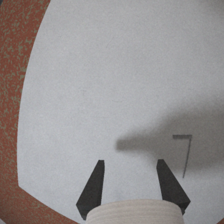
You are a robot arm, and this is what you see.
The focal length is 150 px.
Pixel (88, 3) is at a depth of 0.146m.
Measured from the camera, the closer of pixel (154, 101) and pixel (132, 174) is pixel (154, 101).
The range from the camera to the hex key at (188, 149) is 0.161m.
